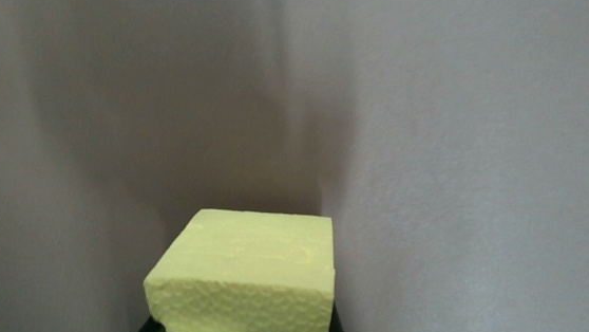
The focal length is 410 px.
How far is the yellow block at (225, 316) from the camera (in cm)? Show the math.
True size ~ 5.3 cm
Edge pixels: (153, 316), (329, 316)
Size in the image = 329 - 153 = 176 px
Distance from the camera = focal length * true size / size in the image = 410 * 5.3 / 176 = 12.3 cm
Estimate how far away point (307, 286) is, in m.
0.118
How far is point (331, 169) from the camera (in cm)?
18.4
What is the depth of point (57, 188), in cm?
20.2
